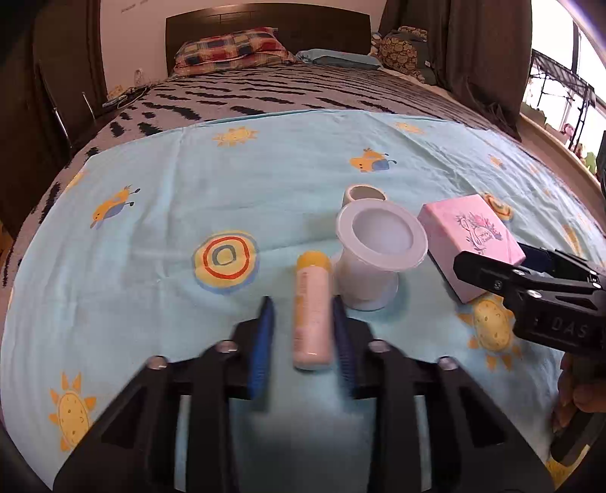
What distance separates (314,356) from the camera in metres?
0.096

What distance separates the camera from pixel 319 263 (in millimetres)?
129

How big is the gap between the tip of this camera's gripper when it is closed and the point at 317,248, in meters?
0.042

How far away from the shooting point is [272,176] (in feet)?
0.699

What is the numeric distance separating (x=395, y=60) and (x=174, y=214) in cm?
179.5

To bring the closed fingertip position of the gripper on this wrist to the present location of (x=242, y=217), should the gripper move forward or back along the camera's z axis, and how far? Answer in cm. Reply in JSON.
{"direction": "forward", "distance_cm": 4.2}

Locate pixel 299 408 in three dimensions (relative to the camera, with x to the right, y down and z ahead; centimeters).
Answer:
(-0.2, 7.5, 8.8)

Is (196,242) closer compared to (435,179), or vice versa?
(196,242)

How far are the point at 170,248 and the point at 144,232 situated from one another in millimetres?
39

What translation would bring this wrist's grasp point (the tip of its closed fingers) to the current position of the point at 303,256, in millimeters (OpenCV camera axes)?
(1, -28, 4)

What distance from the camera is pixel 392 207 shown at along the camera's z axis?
0.406 feet

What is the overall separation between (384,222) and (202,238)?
0.122 meters

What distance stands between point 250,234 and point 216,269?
36 mm

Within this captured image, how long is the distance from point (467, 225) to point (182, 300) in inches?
7.79

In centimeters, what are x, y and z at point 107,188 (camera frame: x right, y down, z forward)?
(-23.9, -6.8, 20.4)

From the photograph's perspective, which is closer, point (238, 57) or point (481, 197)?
point (481, 197)

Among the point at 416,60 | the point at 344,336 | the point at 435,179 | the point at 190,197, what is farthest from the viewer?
the point at 416,60

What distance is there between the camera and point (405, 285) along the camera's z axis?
138 mm

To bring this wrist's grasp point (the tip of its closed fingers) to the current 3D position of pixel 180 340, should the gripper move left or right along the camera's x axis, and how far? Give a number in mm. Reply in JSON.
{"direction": "left", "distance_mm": 66}

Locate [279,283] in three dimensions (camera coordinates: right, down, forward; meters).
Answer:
(-0.014, 0.023, 0.134)

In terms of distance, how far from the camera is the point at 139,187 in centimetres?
20.3

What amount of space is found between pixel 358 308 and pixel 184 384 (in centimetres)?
9.8

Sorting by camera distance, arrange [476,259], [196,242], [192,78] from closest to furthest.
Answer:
[476,259] → [196,242] → [192,78]

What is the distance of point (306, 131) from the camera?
0.970ft

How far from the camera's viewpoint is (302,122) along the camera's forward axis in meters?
0.319

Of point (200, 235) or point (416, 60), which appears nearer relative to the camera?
point (200, 235)

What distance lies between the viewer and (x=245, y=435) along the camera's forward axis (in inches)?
3.04
